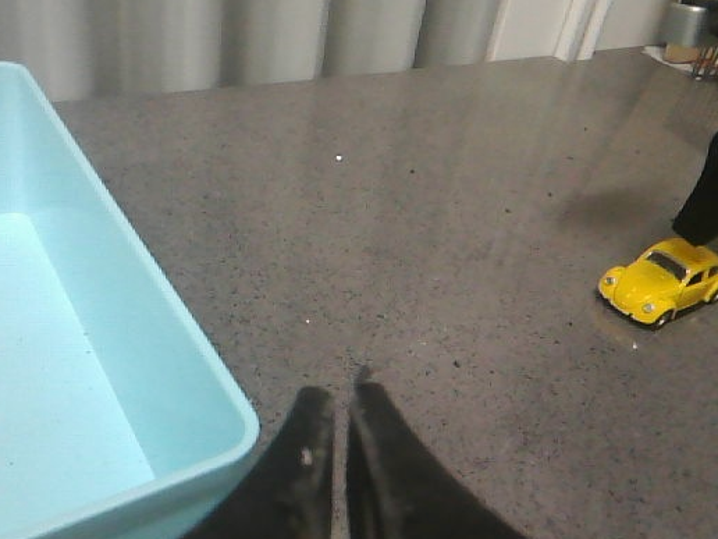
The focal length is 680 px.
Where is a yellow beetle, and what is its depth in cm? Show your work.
Pixel: (675, 276)
Opposite edges: (647, 250), (678, 311)
Size in the image = sqrt((678 - 647)**2 + (311 - 250)**2) = 68 px
True size ~ 4.6 cm
Distance = focal length * true size / size in the image = 680 * 4.6 / 68 = 46.0 cm
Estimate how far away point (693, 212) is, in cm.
44.8
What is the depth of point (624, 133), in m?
0.772
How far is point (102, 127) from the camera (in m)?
0.554
